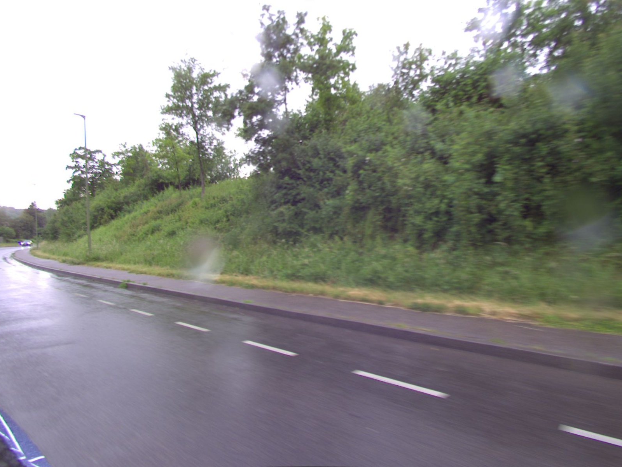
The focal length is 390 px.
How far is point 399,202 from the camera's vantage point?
441 inches

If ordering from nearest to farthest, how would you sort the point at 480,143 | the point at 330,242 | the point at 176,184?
the point at 480,143, the point at 330,242, the point at 176,184

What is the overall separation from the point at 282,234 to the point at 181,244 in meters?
6.38

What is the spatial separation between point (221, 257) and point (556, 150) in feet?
35.5

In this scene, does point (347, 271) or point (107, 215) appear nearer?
point (347, 271)

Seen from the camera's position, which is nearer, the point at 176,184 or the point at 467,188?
the point at 467,188

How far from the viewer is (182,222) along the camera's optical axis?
2279 centimetres

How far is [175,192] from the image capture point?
3638cm

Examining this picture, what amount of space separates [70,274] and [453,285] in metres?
15.7

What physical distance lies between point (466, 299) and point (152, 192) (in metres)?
35.4

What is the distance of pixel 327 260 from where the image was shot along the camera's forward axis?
35.3 feet

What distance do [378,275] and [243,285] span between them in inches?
145

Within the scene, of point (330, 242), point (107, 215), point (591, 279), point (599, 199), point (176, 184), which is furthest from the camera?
point (176, 184)

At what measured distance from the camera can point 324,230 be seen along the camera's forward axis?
12.8 meters

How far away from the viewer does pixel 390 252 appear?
9864 mm

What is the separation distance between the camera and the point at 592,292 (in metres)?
6.51

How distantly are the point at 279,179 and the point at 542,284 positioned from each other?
34.9 feet

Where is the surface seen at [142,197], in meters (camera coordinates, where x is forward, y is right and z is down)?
(36.75, -15.97, -3.33)

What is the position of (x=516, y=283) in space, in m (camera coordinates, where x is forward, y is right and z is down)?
(7.35, 3.89, 0.93)

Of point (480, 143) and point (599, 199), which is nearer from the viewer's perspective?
point (599, 199)

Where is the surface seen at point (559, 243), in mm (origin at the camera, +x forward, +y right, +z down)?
(8226, 5273, 194)

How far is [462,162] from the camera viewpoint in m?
10.1

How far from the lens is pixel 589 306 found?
6.37 m
